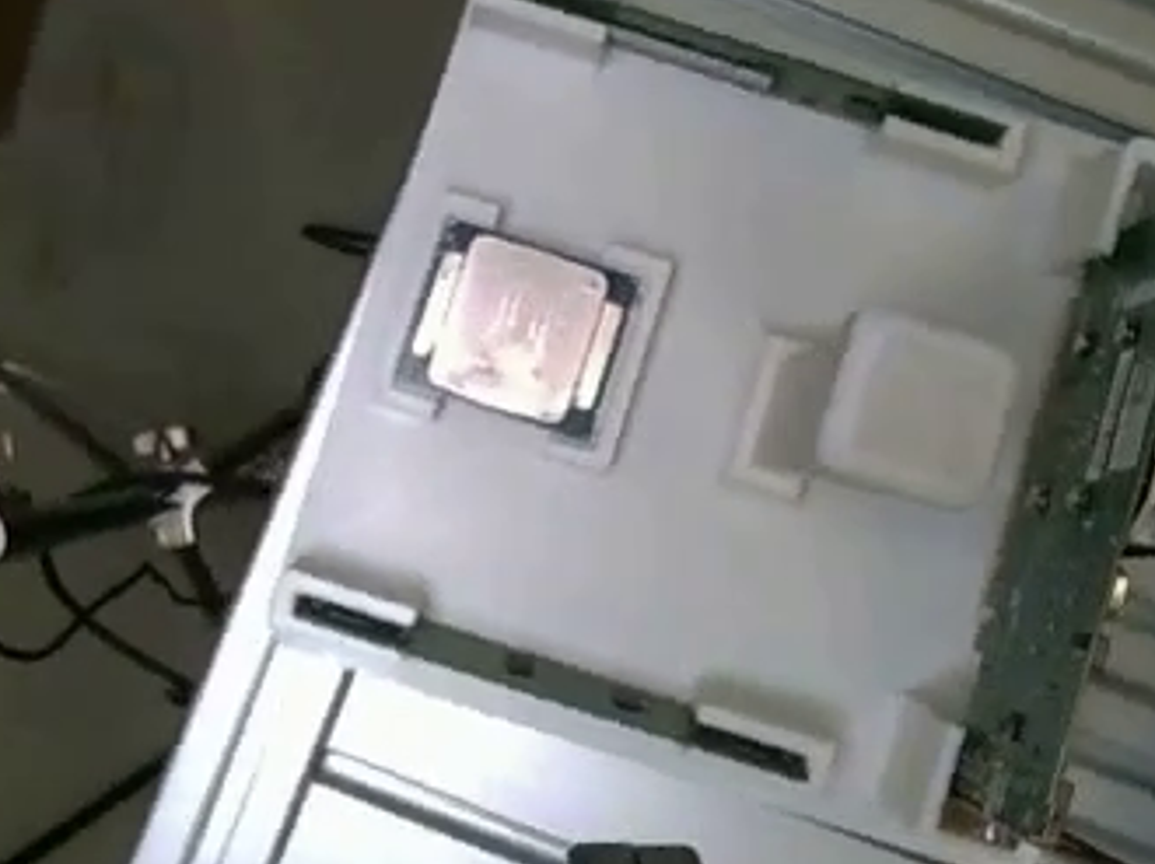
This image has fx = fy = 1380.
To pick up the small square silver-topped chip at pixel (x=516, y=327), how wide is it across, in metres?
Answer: 0.049 m
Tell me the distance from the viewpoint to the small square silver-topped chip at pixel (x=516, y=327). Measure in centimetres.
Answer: 35.5 cm
